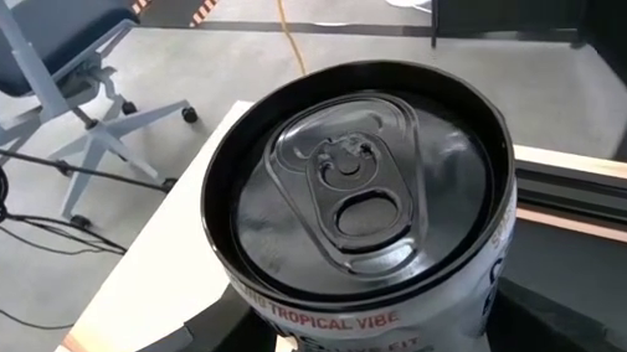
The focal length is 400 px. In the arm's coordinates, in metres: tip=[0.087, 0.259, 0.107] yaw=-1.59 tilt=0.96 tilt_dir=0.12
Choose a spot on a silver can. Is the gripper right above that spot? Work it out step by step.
Silver can: at (364, 234)
Going straight down, the gripper lands at: (380, 296)
Gap right in the picture: about 0.003 m
Gap up in the picture: about -0.011 m (measured parallel to the ground, though from here the point appears above the landing spot)
Picture right, in the arm's axes = (cos(yaw), sin(yaw)) = (cos(-1.59), sin(-1.59)) = (-0.019, -1.000)
Picture up, in the arm's axes = (-sin(yaw), cos(yaw)) = (1.000, -0.019)
Move = gap right * picture right + gap up * picture up = 0.003 * (-0.019, -1.000) + (-0.011) * (1.000, -0.019) = (-0.011, -0.003) m
Goal = tip + move = (0.087, 0.259) + (-0.011, -0.003) = (0.076, 0.256) m
Length of the move = sqrt((-0.011)^2 + (-0.003)^2) = 0.011 m
Lined up (within 0.02 m)? 0.011 < 0.02, so yes
